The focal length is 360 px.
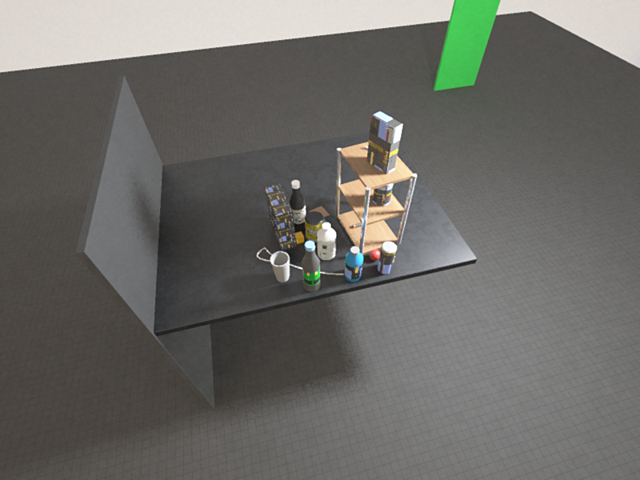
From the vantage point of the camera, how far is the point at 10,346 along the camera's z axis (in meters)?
2.085

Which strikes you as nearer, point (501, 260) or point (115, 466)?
point (115, 466)

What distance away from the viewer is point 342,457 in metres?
1.696

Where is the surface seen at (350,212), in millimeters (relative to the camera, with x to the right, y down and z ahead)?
(133, -119, 1536)

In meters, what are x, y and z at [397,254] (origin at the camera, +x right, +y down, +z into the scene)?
(0.302, 0.055, 1.397)

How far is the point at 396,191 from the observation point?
5.358ft

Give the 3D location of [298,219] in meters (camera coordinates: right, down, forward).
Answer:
(-0.089, -0.082, 1.438)

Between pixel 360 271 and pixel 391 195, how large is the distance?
1.040 ft

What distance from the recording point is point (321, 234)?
51.20 inches

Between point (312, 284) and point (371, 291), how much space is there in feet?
3.649

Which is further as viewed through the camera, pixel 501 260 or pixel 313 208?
pixel 501 260

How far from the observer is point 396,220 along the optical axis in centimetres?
151.5

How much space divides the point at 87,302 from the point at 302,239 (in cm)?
169.0

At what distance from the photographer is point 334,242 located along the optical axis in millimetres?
1325

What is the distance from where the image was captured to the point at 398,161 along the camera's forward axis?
1.221 metres

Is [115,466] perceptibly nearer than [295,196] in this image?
No

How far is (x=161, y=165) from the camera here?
1761 mm

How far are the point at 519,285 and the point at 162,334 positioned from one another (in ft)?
6.978

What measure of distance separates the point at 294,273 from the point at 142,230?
22.52 inches

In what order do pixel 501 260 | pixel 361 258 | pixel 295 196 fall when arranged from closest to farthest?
pixel 361 258, pixel 295 196, pixel 501 260

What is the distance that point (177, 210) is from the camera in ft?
5.174

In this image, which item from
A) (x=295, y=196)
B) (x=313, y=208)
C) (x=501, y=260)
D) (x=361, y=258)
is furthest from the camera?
(x=501, y=260)

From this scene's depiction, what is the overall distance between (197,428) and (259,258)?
1.032 m
